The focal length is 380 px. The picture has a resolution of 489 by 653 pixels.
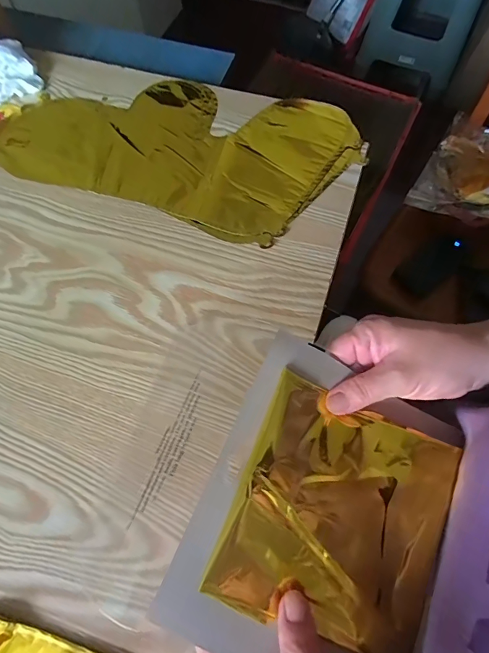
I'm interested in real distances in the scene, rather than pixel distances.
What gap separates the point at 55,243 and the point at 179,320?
164 mm

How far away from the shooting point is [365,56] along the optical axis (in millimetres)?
1556

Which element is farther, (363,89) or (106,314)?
(363,89)

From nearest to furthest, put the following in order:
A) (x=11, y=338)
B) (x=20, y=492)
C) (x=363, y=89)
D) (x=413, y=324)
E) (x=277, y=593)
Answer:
1. (x=277, y=593)
2. (x=413, y=324)
3. (x=20, y=492)
4. (x=11, y=338)
5. (x=363, y=89)

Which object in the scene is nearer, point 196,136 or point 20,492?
point 20,492

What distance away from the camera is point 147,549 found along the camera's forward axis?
0.969 ft

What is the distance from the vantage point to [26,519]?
0.304 m

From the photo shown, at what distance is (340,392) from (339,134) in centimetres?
32.2

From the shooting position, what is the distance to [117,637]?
27.4 cm

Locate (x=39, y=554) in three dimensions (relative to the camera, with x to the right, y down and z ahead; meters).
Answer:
(-0.156, 0.173, 0.294)

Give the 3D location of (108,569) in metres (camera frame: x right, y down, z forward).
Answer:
(-0.102, 0.181, 0.291)

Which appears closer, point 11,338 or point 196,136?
point 11,338

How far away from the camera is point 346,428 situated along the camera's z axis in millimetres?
284

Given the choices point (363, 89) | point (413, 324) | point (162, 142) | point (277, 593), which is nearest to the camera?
point (277, 593)

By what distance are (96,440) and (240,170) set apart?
12.28 inches

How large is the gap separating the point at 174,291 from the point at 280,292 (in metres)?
0.104

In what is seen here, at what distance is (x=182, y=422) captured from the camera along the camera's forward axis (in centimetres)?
32.9

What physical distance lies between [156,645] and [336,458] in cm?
18.0

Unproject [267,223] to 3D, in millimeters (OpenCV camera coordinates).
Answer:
(24, -108, 402)

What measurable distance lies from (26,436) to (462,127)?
0.924m

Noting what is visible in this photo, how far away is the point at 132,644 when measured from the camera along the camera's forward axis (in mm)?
273

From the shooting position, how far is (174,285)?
1.235ft

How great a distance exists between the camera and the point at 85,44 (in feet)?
1.749
